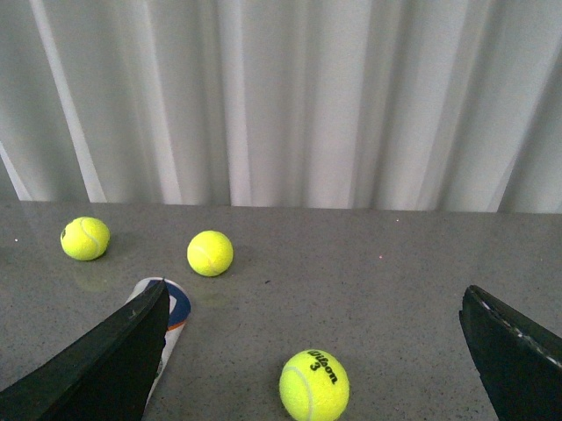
how much further forward from the gripper tips to the ball at column 313, row 384
[centimeters] Reply in plain English.
Answer:
The ball at column 313, row 384 is 12.4 centimetres ahead.
Tell me the sideways offset of the ball at column 313, row 384 relative to the end effector. [centimeters] Reply in plain English.
Answer:
Just about 2.1 centimetres to the right.
In the eye-in-hand camera, how far vertically is the ball at column 313, row 384 from the gripper's approach line? [centimeters] Reply in plain English.
Answer:
22.7 centimetres down in the wrist view.
